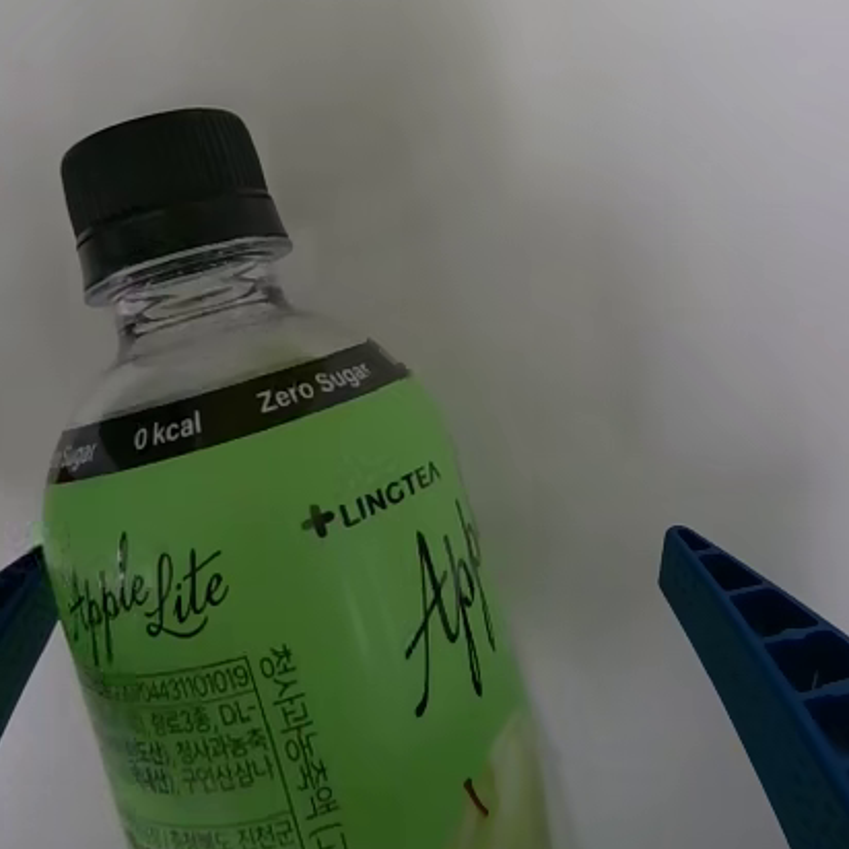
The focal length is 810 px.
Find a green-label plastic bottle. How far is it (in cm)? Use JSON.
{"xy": [306, 633], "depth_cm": 9.7}
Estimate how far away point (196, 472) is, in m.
0.098
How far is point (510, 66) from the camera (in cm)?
15.7
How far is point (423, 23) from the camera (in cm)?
15.8
